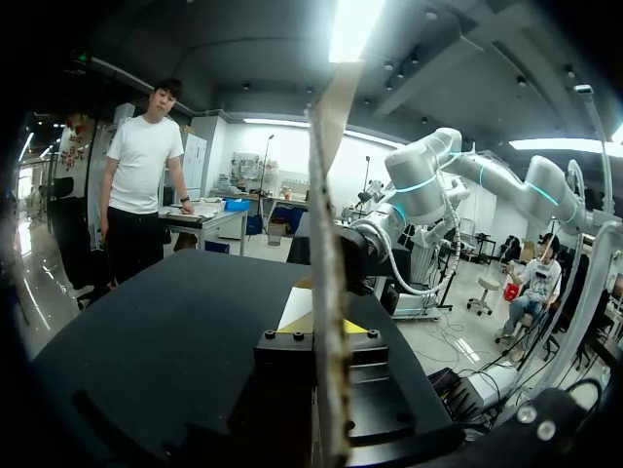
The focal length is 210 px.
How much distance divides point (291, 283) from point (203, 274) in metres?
0.259

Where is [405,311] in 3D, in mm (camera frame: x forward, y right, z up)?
(1603, 733, -610)

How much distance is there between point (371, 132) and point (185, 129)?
381.7cm

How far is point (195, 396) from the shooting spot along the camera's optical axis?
0.173 metres

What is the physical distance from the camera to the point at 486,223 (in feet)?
13.961

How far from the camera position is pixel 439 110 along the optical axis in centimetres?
313.9

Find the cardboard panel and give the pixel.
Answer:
(330,293)

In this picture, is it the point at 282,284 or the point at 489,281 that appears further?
the point at 489,281

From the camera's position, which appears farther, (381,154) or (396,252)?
(381,154)

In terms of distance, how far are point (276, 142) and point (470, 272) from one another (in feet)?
17.177

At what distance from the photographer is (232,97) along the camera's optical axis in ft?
11.479

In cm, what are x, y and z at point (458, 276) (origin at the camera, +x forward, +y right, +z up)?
(318.1, 256.2, -65.8)

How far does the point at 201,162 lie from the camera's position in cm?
343.7

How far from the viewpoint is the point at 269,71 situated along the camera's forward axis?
2.837m

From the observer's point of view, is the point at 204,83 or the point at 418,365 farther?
the point at 204,83

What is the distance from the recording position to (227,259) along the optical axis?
64.6 centimetres

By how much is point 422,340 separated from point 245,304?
5.202 feet

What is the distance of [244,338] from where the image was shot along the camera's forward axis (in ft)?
1.043
